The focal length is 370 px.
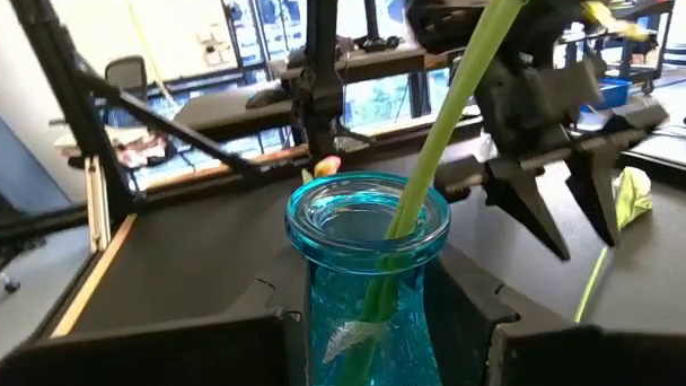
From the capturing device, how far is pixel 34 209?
2771 mm

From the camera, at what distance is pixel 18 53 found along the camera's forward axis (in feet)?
8.64

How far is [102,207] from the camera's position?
564 millimetres

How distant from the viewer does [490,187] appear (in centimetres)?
30.6

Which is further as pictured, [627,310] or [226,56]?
[226,56]

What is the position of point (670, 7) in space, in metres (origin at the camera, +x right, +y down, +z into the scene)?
(3.176, -1.800, 3.459)

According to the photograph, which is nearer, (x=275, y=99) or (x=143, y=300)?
(x=143, y=300)

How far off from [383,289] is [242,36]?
3379 millimetres

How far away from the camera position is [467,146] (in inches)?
26.72

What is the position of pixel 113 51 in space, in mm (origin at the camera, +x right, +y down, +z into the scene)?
(-1707, -1053, 2747)

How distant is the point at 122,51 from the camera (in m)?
2.77

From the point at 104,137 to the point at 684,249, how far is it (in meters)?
0.77

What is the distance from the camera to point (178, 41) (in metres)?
2.88

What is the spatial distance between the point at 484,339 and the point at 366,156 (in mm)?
650

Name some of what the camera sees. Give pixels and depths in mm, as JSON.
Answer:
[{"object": "blue vase", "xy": [362, 287], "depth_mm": 86}]

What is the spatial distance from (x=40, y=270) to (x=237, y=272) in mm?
2669

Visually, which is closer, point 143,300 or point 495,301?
point 495,301

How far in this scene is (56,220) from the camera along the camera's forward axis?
0.62m
